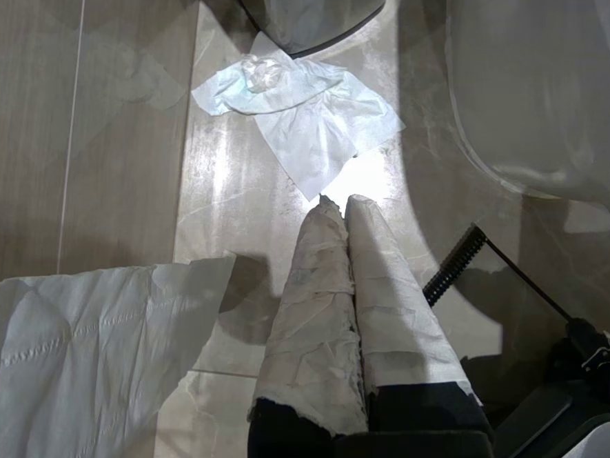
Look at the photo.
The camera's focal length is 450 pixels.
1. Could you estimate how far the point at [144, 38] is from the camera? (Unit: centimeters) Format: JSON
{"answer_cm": 43.7}
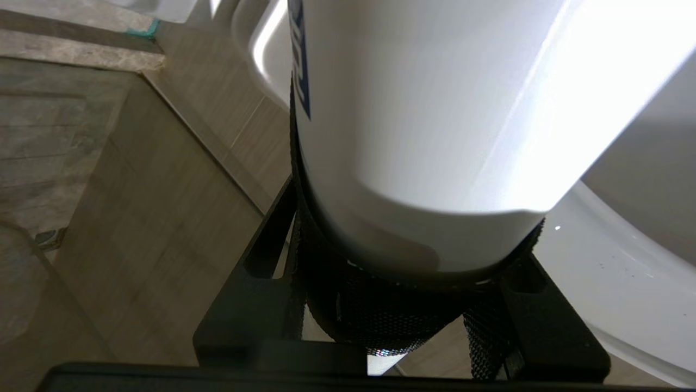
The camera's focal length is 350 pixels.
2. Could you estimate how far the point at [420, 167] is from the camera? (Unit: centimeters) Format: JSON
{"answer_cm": 5.2}
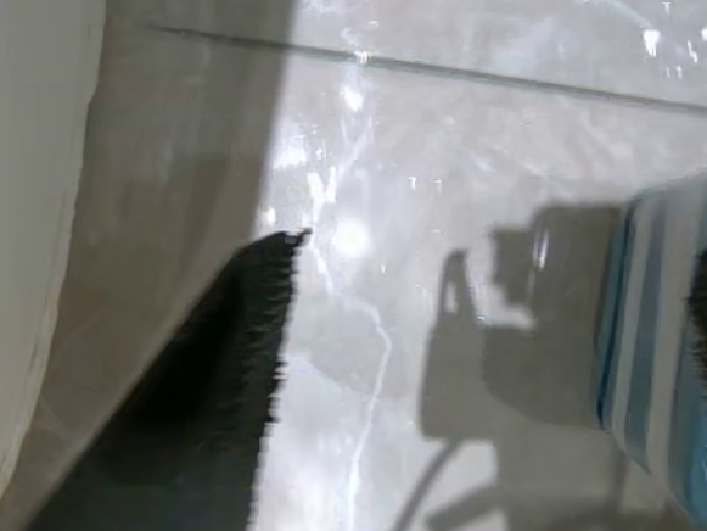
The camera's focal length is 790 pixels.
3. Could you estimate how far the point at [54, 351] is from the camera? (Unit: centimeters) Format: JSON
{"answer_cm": 40.1}
